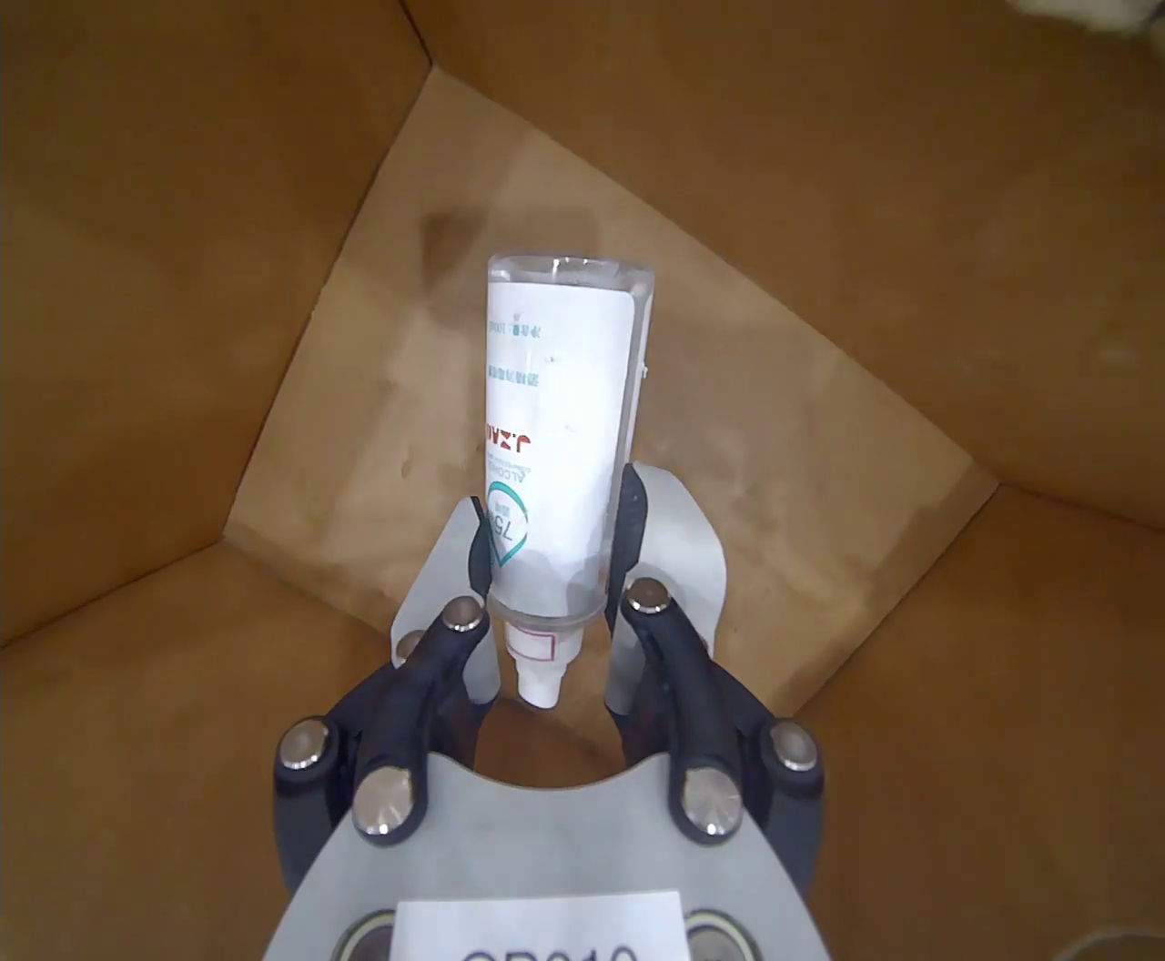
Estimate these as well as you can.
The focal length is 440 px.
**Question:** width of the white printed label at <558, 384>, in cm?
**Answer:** My estimate is 3.2 cm.

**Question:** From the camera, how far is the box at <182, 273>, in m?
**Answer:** It's about 0.110 m away.

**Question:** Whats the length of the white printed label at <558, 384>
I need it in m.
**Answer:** 0.077 m or so.

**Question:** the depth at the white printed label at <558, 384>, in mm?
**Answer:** Roughly 93 mm from the viewpoint.

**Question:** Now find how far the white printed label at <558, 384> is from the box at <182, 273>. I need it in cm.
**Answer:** It comes to 10.8 cm.

